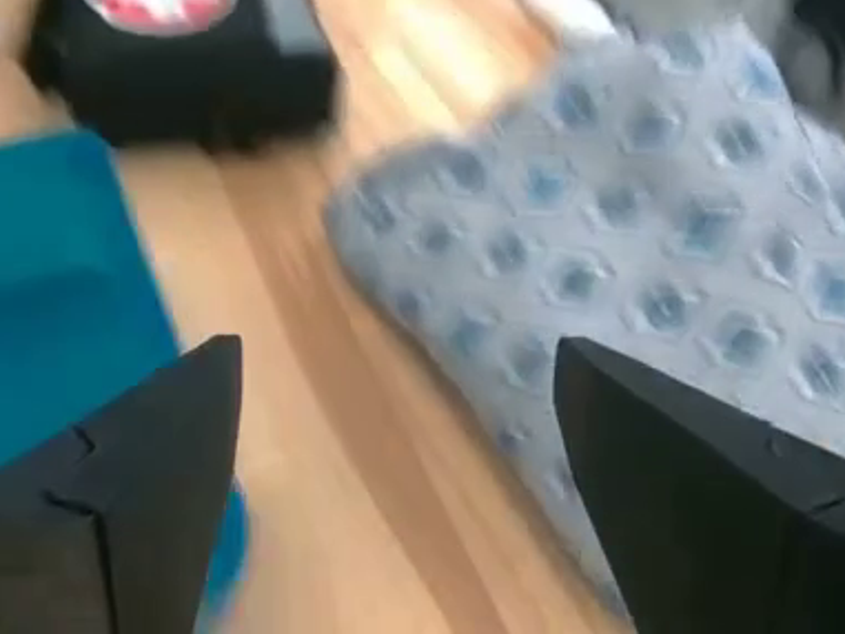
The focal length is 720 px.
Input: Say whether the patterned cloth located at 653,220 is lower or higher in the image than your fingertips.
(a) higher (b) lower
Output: a
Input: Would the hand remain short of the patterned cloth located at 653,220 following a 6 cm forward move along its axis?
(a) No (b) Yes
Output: b
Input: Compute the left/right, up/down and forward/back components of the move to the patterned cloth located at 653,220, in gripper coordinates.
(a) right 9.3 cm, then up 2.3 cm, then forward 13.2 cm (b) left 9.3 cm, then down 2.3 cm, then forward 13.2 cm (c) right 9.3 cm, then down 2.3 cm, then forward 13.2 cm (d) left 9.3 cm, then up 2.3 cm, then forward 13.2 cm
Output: c
